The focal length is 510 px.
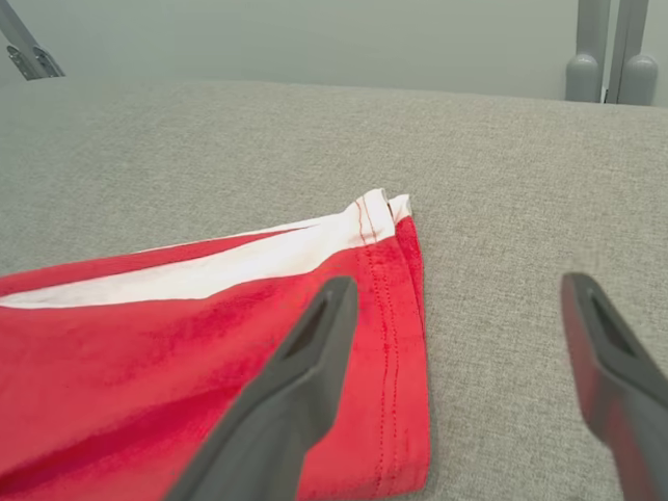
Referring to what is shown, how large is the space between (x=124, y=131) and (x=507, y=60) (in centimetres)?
46.1

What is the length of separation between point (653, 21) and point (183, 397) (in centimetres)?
60.4

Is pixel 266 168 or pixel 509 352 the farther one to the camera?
pixel 266 168

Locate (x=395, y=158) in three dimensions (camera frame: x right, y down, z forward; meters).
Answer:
(0.040, -0.059, 0.333)

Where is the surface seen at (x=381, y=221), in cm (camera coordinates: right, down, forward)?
(2.5, -1.4, 25.9)

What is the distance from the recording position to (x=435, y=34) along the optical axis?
0.667 m

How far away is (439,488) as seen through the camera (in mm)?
190

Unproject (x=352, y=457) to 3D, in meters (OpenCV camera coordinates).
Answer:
(0.007, 0.074, 0.185)

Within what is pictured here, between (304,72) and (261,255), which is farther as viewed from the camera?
(304,72)

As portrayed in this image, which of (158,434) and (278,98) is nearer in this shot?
(158,434)

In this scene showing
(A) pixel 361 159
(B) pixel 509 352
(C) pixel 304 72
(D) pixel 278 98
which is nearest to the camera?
(B) pixel 509 352

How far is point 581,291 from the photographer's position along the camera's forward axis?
3.72 inches

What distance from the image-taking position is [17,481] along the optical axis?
0.213 m

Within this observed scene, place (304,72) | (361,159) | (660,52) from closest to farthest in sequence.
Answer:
1. (361,159)
2. (660,52)
3. (304,72)

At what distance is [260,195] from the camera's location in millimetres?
338

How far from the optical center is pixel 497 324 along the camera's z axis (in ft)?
0.742

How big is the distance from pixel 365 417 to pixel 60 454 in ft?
0.378

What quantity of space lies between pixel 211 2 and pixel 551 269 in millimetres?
741

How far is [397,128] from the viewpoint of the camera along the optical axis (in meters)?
0.360

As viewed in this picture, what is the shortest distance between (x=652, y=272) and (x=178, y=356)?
0.220m

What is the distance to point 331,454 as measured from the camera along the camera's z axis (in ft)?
0.610

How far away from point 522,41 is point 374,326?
0.531m

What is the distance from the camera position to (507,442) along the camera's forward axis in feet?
0.630
